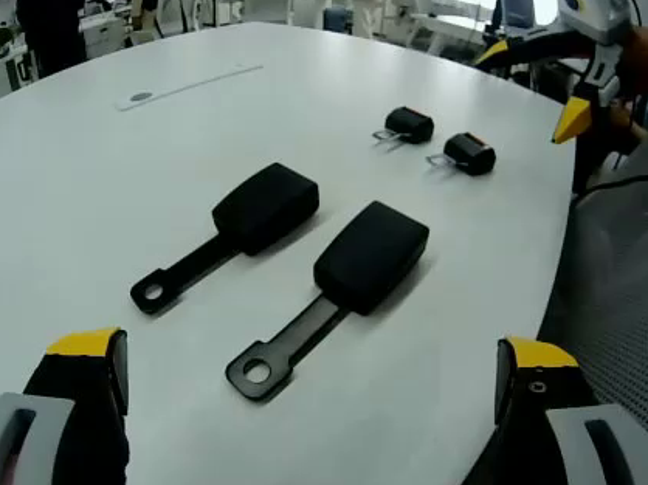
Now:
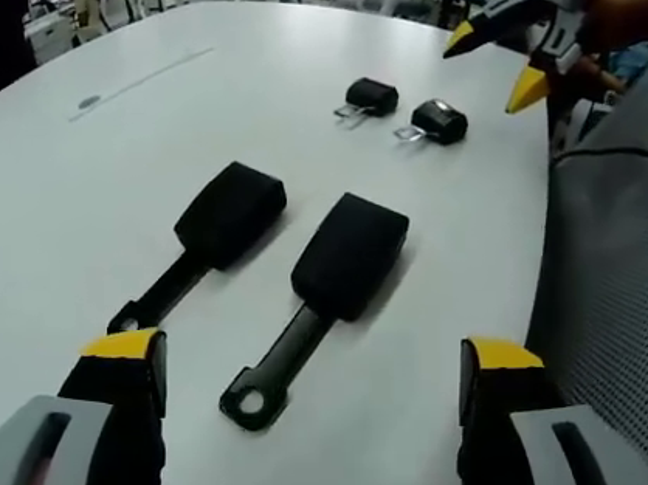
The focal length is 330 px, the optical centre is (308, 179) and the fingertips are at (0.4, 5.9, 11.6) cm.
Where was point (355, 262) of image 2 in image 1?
[375, 259]
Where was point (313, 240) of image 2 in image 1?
[339, 237]
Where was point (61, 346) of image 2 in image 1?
[74, 317]
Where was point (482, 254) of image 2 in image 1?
[496, 273]
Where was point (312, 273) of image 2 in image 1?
[333, 266]
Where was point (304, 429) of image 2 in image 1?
[306, 406]
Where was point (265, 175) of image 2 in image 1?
[303, 177]
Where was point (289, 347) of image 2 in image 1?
[301, 330]
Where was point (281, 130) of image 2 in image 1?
[321, 144]
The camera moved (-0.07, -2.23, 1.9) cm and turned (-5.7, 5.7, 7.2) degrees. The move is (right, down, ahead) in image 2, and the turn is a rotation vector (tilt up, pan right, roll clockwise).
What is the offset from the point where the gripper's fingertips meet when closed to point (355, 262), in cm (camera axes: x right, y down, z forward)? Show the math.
In image 1: (375, 259)
Lens distortion: small
Without the rotation = (375, 259) rotated by (5.7, -5.7, -7.2) degrees = (348, 217)
Parallax in y = 217 - 262 = -45 px
Pixels from centre = 217 - 179 = 38 px
Depth = (focal length * move down - pixels from centre * move ahead) / parallax = (330 * (-2.23) - 38 * 1.9) / (-45) = (-735.9 - 72.2) / (-45) = -808.1 / (-45) = 18.0 cm
Right of the camera = (x - centre x) * depth / focal length = (355 - 308) * 18.0 / 330 = 2.6 cm
Down from the camera = (y - centre y) * depth / focal length = (262 - 179) * 18.0 / 330 = 4.5 cm
Offset = (right, down, depth) - fingertips = (2.6, 4.5, 18.0) - (0.4, 5.9, 11.6) = (2.2, -1.4, 6.4) cm
Between the fingers? no
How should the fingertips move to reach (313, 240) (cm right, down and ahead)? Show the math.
In image 1: (339, 237)
Lens distortion: small
Without the rotation = (339, 237) rotated by (5.7, -5.7, -7.2) degrees = (311, 201)
Parallax in y = 201 - 240 = -39 px
Pixels from centre = 201 - 179 = 22 px
Depth = (focal length * move down - pixels from centre * move ahead) / parallax = (330 * (-2.23) - 22 * 1.9) / (-39) = (-735.9 - 41.8) / (-39) = -777.7 / (-39) = 19.9 cm
Right of the camera = (x - centre x) * depth / focal length = (313 - 308) * 19.9 / 330 = 0.3 cm
Down from the camera = (y - centre y) * depth / focal length = (240 - 179) * 19.9 / 330 = 3.7 cm
Offset = (right, down, depth) - fingertips = (0.3, 3.7, 19.9) - (0.4, 5.9, 11.6) = (-0.1, -2.2, 8.3) cm
Between the fingers? no
